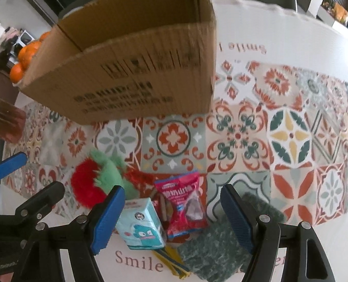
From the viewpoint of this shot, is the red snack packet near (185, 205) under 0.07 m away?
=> No
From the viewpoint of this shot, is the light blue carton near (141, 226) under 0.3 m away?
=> Yes
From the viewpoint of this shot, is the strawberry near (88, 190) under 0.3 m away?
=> Yes
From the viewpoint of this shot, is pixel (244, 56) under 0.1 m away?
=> No
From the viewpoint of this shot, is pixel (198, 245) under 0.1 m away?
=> No
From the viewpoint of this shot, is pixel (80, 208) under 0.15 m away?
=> No
